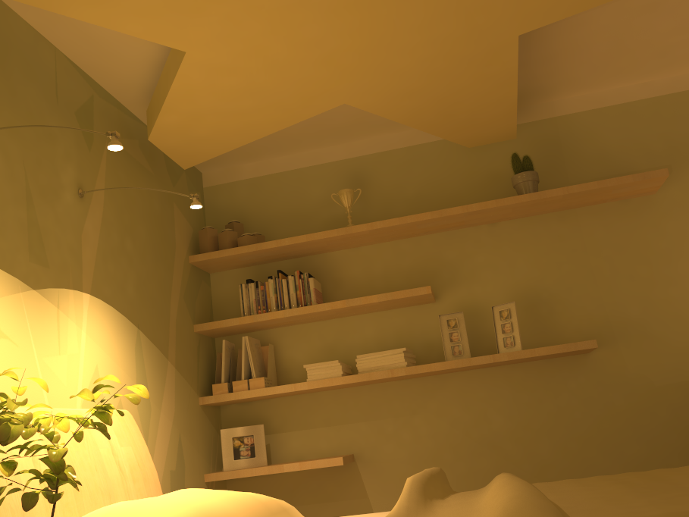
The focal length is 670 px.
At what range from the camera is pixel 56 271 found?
2.56 metres

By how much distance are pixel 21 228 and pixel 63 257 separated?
0.25 meters

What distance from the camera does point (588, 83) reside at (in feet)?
12.4

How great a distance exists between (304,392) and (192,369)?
24.3 inches

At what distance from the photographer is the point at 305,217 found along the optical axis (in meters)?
4.08

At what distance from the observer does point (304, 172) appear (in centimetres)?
415

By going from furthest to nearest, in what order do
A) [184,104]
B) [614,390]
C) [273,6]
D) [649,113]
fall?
[649,113] → [614,390] → [184,104] → [273,6]

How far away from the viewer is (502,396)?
361 cm

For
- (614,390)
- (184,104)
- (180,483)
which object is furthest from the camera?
(614,390)

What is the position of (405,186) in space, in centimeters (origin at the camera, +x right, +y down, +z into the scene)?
(36, -43, 399)

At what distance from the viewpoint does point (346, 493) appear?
366cm

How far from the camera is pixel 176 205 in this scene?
3.79m

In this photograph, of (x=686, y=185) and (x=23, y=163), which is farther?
(x=686, y=185)

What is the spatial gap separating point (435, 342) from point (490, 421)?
51 centimetres

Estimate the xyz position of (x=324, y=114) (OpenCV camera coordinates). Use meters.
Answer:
(-0.11, -0.80, 3.73)

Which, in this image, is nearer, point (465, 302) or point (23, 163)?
point (23, 163)

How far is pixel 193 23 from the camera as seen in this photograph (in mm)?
2395

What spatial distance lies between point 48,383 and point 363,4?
5.78 ft

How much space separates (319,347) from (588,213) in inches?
66.6

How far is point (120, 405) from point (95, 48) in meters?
1.53

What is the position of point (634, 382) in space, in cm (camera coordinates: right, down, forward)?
(151, 64, 350)

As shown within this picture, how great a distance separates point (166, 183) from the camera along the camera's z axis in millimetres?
3709

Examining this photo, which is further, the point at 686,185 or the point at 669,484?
the point at 686,185
